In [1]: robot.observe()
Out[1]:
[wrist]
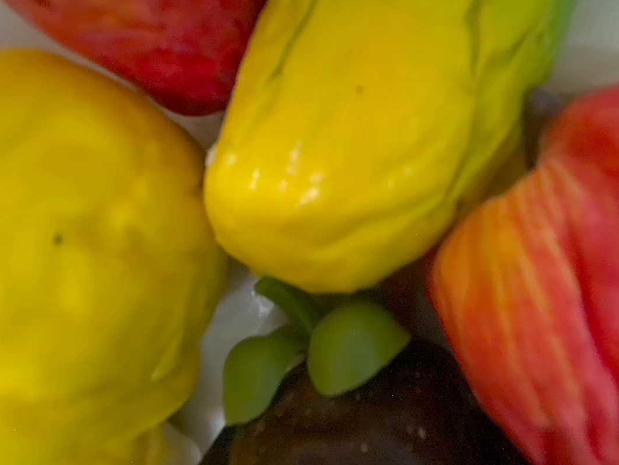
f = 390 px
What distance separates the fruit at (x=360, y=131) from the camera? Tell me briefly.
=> Its depth is about 5.1 centimetres.
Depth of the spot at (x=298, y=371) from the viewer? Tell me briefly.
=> I'd say 8.4 centimetres.
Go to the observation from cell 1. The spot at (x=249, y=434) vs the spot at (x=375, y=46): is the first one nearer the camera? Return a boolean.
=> False
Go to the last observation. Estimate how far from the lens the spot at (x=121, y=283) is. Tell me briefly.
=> 6.3 centimetres.
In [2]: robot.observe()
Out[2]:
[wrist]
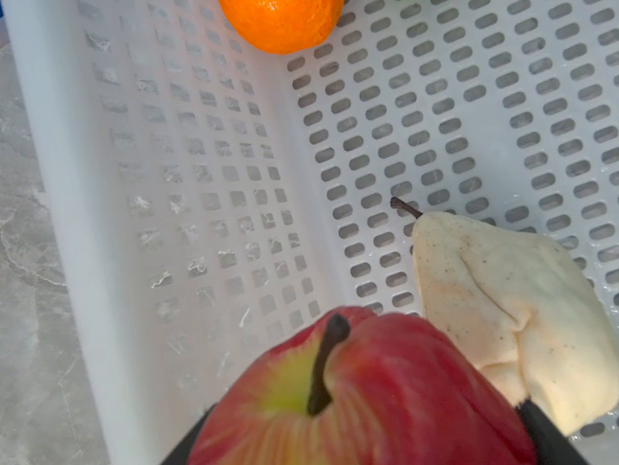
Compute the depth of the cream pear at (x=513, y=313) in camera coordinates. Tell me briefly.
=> 11.9 centimetres.
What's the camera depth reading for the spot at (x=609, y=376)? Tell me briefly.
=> Maybe 10.6 centimetres.
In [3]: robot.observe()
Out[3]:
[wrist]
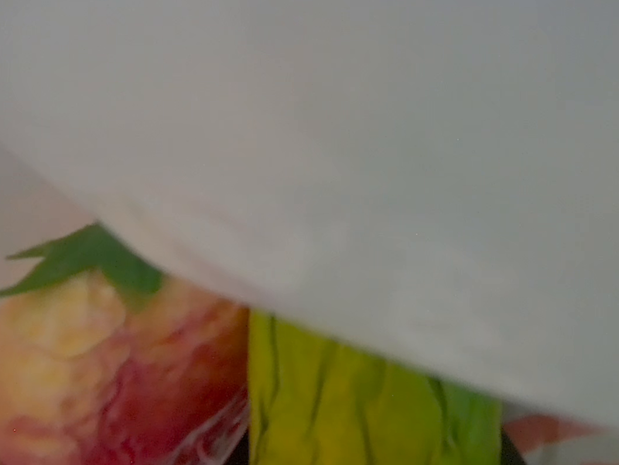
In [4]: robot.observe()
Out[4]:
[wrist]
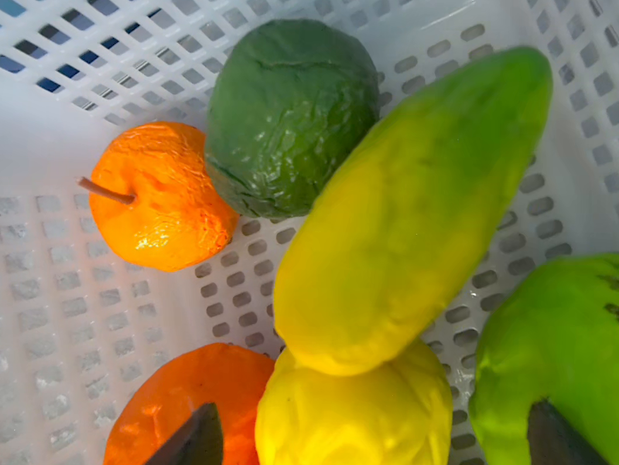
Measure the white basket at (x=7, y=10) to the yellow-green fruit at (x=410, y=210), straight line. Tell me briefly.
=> Approximately 13.7 centimetres.
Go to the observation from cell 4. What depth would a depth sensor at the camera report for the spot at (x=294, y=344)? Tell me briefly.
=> Estimated at 11.2 centimetres.
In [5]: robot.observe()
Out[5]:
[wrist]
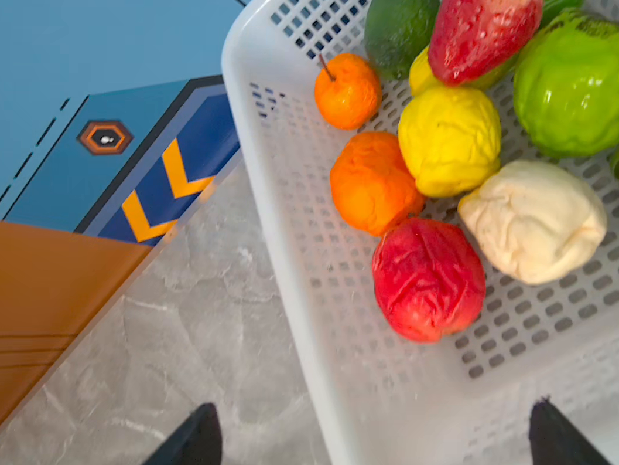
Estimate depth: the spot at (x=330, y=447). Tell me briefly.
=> Close to 20.4 centimetres.
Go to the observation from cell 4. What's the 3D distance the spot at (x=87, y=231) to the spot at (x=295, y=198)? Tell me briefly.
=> They're about 10.5 centimetres apart.
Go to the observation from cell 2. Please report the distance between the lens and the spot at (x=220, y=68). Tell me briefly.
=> Approximately 18.1 centimetres.
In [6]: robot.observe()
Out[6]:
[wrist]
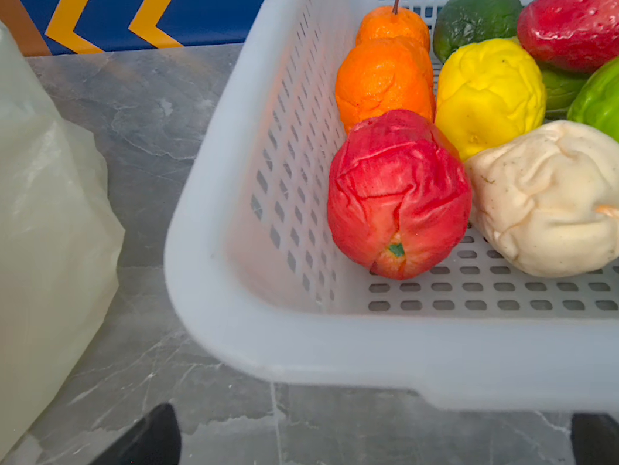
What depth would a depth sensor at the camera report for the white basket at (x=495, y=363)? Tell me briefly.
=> 7.4 centimetres.
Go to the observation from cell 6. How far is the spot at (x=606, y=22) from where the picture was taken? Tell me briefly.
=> The spot at (x=606, y=22) sits about 18.0 centimetres away.
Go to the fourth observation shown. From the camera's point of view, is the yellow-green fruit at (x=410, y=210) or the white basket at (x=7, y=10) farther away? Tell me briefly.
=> I'd go with the white basket.
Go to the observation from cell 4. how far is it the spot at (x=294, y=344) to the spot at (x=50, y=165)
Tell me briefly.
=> They're about 13.6 centimetres apart.
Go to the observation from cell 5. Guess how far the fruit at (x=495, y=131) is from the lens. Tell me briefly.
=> 23.0 centimetres from the camera.
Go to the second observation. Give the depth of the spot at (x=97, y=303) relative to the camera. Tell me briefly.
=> The spot at (x=97, y=303) sits about 12.0 centimetres away.
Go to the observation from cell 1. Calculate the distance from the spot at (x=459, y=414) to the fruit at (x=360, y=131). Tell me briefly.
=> I'd say 5.5 centimetres.
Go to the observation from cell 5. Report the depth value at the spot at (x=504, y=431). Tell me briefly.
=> 18.8 centimetres or so.
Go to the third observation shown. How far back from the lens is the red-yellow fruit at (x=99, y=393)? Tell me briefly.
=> I'd say 8.1 centimetres.
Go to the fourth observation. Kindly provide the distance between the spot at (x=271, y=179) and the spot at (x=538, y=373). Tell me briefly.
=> 9.7 centimetres or so.
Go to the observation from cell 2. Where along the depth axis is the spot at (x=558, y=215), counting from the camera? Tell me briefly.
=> It's about 16.4 centimetres away.
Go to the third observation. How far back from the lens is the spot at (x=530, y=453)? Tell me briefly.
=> About 10.2 centimetres from the camera.
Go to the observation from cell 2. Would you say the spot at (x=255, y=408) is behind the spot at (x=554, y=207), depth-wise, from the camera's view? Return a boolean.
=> False
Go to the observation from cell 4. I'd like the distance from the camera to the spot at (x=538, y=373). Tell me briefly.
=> The spot at (x=538, y=373) sits about 10.1 centimetres away.
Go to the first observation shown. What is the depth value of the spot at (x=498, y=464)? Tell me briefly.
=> Its depth is about 7.2 centimetres.
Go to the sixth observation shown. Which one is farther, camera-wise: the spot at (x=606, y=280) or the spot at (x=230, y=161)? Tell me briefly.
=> Looks like the spot at (x=606, y=280).
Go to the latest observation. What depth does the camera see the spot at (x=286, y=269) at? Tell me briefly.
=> It's 14.0 centimetres away.
